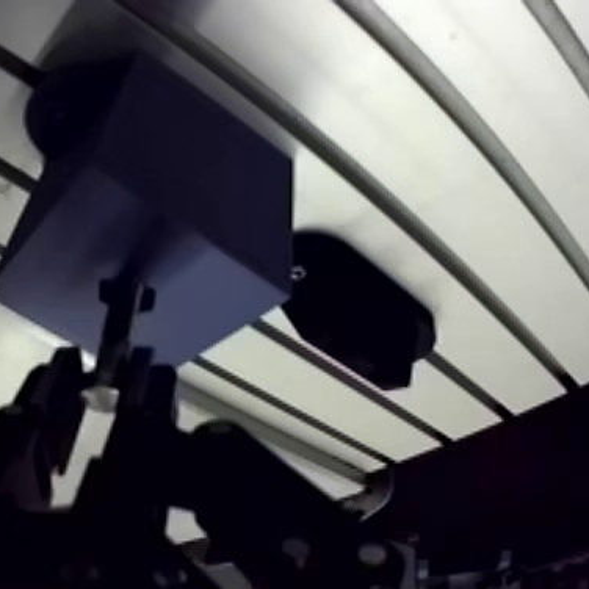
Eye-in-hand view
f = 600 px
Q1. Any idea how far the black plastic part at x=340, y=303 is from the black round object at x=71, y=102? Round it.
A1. roughly 14 cm

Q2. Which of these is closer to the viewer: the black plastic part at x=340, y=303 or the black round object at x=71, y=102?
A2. the black round object

